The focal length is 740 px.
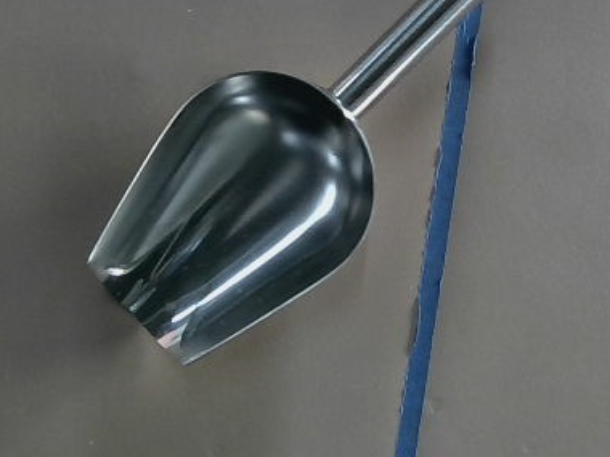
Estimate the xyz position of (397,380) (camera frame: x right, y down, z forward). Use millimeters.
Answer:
(45, 74, 363)

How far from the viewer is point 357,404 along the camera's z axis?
36.5cm

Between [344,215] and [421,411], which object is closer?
[344,215]

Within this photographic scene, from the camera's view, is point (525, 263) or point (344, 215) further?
point (525, 263)

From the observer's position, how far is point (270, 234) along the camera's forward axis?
0.335 m

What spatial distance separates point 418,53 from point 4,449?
0.282 meters

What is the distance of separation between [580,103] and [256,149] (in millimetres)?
154

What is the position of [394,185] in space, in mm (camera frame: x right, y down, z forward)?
(43, -21, 355)

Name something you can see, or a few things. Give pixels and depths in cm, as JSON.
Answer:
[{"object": "steel scoop", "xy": [244, 215], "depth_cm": 33.5}]

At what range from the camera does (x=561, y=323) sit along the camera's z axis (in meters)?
0.354

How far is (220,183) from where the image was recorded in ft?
1.090

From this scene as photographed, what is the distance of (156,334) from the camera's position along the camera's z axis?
35.5cm

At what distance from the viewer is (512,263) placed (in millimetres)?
354

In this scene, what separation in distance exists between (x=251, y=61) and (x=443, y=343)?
16.5 cm

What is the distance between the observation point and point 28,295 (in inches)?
14.74

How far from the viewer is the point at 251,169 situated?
330 mm

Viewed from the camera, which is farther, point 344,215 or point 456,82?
point 456,82

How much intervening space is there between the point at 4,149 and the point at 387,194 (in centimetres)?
19.1
